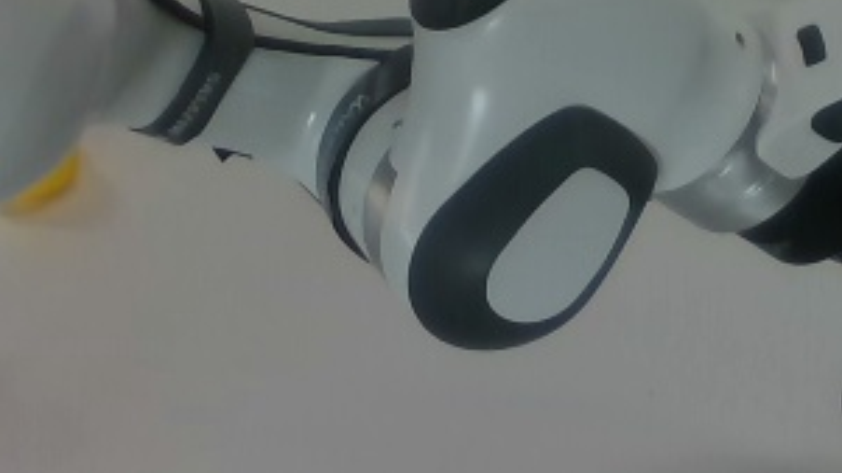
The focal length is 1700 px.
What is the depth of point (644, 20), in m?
0.657
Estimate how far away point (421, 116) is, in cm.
65.7
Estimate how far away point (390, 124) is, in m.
0.693
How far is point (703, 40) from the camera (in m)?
0.682
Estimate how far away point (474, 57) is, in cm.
63.7
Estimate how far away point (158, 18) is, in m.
0.662
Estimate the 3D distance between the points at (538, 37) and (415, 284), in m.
0.109
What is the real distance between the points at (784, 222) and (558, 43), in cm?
16.2
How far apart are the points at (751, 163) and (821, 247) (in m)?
0.078
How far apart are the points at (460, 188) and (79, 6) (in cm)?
16.4
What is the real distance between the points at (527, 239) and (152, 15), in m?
0.169
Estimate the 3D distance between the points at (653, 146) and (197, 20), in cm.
19.0
